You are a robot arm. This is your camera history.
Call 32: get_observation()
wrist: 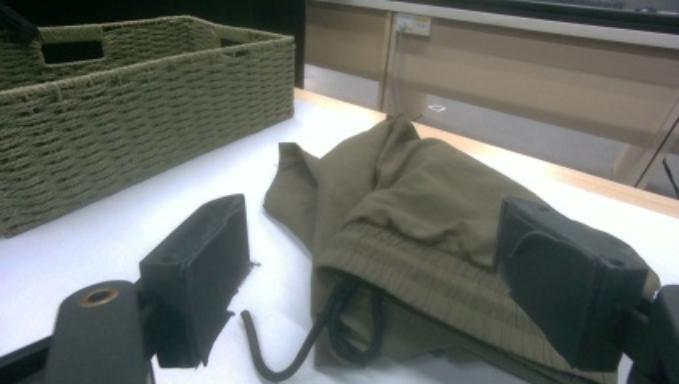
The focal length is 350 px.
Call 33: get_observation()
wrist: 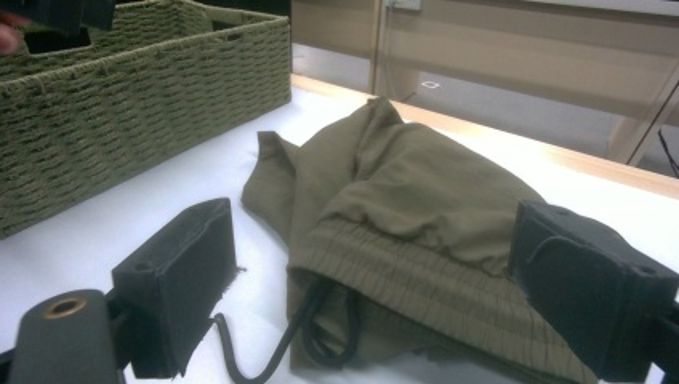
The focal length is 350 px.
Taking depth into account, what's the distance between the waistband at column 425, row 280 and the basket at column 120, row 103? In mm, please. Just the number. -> 325
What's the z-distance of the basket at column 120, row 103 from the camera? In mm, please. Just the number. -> 336
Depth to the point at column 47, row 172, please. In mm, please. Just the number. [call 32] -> 301
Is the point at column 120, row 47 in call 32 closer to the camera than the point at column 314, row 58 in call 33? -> Yes.
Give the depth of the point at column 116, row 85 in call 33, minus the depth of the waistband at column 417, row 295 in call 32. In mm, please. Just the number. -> 121
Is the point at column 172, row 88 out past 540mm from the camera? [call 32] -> No.
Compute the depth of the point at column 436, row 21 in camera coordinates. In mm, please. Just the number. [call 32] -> 1493
